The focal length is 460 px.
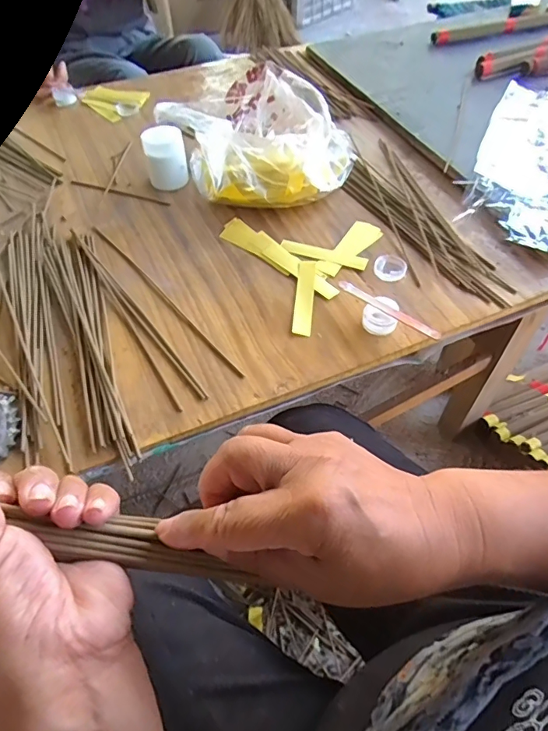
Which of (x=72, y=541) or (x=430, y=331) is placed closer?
(x=72, y=541)

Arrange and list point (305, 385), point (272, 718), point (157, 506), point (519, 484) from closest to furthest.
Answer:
point (519, 484) → point (272, 718) → point (305, 385) → point (157, 506)

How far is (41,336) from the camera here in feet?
1.606

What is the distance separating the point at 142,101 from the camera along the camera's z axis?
81.3cm

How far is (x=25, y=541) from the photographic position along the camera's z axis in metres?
0.192

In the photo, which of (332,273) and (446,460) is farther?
(446,460)

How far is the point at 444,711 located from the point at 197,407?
30.6cm

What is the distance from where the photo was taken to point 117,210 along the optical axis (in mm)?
630

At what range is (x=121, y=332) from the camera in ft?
1.641

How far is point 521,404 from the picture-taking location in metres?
0.865

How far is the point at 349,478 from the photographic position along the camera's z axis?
0.653 feet

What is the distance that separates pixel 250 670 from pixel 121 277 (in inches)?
16.75

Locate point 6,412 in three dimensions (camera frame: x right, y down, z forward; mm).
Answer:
(-250, 44, 432)

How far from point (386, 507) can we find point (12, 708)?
15.9 cm

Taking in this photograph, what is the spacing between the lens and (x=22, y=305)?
516 mm

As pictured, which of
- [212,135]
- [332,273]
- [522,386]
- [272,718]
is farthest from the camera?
[522,386]

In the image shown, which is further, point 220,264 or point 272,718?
point 220,264

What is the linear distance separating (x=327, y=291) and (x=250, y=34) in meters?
1.912

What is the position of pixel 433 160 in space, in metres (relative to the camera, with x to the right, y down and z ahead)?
(0.234, -0.298, 0.674)

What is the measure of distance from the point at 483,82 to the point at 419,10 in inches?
75.31

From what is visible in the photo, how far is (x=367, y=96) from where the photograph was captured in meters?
0.781

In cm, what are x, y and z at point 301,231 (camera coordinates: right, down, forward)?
(3.6, -17.4, 59.8)

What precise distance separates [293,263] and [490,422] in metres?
0.514
